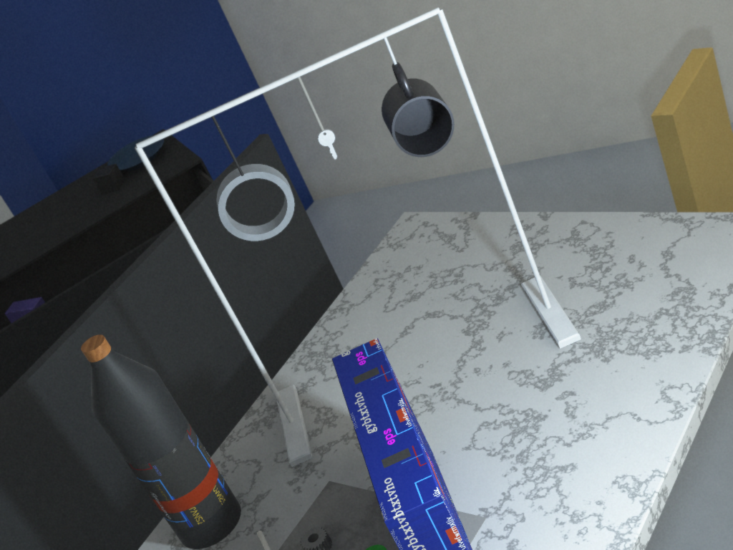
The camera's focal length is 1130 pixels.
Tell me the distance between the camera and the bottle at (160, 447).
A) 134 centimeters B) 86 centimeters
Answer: A
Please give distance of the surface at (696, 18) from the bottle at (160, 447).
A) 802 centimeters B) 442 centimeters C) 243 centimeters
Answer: C
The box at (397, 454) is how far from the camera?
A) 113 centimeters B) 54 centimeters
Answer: A
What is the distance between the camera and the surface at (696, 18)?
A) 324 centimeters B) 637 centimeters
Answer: A
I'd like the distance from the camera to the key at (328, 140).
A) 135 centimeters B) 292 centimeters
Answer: A
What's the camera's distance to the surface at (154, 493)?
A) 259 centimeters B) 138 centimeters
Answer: B
